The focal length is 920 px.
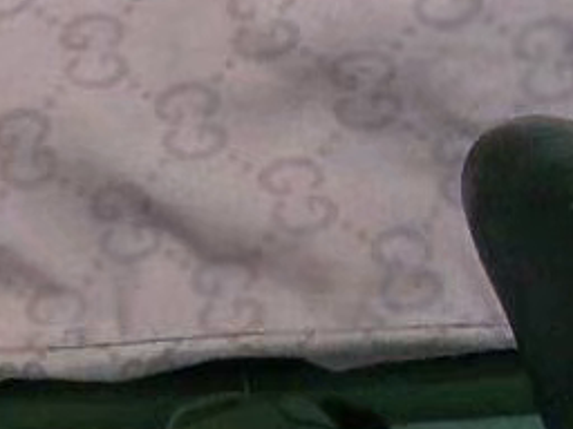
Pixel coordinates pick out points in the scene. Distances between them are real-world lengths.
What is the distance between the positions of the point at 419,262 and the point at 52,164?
0.07 meters

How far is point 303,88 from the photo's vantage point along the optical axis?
0.575 ft

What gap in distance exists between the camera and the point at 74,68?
16.5 cm

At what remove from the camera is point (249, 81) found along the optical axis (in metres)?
0.17

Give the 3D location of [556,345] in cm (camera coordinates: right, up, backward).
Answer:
(2.4, -1.1, -8.9)

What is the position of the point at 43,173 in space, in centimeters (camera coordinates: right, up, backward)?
(-4.5, 0.7, -16.5)

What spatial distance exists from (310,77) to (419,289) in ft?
0.15

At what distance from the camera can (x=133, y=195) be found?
0.551 feet

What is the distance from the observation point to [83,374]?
185 millimetres

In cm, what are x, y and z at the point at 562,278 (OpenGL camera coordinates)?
(2.4, -0.5, -8.7)

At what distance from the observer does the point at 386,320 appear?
0.19 m

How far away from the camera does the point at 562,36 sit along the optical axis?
0.18 meters

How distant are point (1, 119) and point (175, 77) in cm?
3.4

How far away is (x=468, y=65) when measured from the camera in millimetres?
179

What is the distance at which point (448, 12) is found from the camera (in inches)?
7.02

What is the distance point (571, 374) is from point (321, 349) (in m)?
0.11

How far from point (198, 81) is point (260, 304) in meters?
0.05
